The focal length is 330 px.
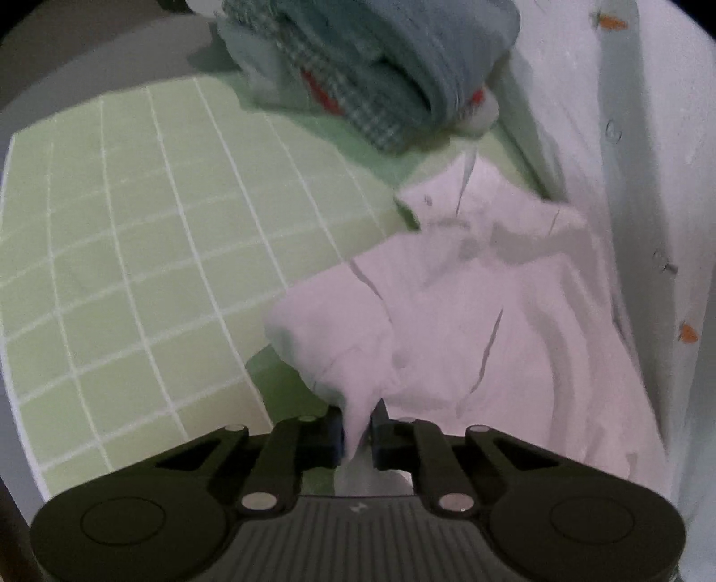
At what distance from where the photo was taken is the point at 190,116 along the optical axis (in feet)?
0.667

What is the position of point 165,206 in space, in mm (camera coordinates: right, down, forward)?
(-123, -74, 175)

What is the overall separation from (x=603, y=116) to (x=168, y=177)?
52.3 centimetres

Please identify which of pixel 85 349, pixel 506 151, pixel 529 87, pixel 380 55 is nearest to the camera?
pixel 85 349

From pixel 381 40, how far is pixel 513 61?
0.958ft

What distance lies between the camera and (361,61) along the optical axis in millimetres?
199

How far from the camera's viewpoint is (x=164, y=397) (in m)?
0.148

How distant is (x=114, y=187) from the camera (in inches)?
6.34

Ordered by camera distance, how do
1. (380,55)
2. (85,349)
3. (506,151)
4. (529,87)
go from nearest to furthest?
1. (85,349)
2. (380,55)
3. (529,87)
4. (506,151)

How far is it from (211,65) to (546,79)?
0.424 m

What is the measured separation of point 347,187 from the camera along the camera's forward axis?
0.246 m

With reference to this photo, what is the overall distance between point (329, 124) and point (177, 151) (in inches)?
5.49

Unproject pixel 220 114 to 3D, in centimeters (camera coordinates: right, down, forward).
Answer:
(-11.4, -17.2, 21.6)

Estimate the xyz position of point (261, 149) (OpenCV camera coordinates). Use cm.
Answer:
(-7.5, -13.3, 22.1)

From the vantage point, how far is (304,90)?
237 mm

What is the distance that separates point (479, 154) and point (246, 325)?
0.362 meters

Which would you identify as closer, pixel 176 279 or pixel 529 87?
pixel 176 279

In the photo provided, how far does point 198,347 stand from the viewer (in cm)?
16.5

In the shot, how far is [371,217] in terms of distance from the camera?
0.248m

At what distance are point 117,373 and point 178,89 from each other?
0.805 feet

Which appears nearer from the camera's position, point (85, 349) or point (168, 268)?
point (85, 349)

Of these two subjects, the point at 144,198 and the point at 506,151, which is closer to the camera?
the point at 144,198

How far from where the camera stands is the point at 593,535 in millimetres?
41
